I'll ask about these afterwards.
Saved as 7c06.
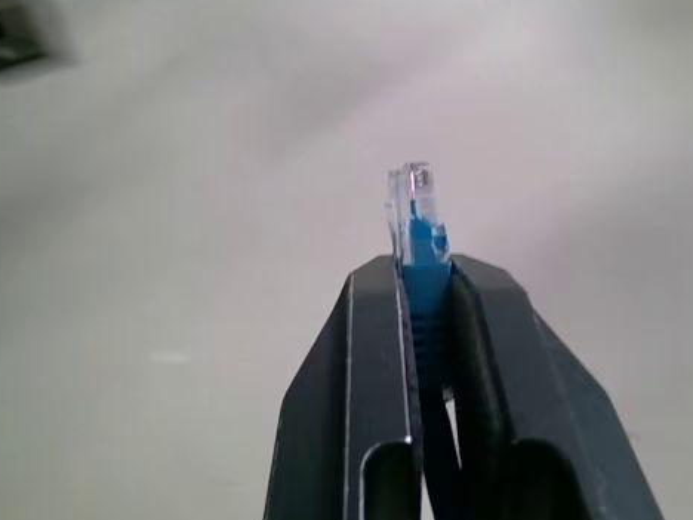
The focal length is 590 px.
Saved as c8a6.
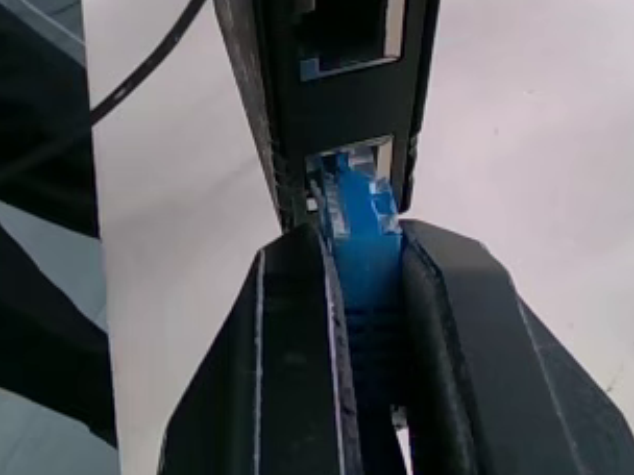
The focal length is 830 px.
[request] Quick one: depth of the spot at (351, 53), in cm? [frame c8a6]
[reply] 8.6
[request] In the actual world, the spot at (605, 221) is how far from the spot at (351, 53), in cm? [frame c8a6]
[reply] 16.6
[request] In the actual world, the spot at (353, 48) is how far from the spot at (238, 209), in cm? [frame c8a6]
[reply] 21.7
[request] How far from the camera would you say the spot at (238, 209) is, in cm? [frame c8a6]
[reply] 30.1
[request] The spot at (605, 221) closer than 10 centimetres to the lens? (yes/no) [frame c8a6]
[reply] no
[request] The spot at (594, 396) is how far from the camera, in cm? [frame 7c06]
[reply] 6.5
